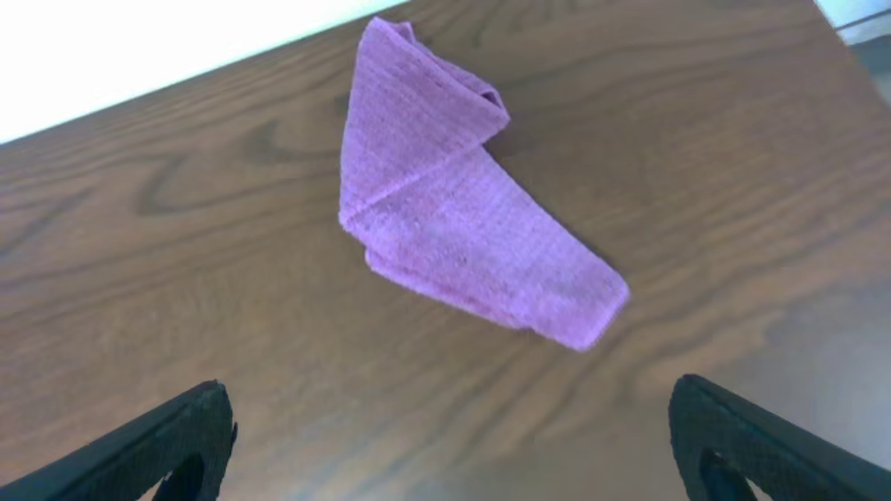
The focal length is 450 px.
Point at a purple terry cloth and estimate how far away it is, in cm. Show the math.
Location: (462, 241)
Opposite edges: (356, 65), (534, 330)
Size in the image = √((534 − 356)² + (330 − 65)²) = 319 px
True size ≈ 22.3 cm
Distance = focal length × true size / size in the image = 450 × 22.3 / 319 = 31.5 cm
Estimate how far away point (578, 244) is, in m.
0.307
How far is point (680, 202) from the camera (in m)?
0.324
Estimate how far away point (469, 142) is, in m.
0.315
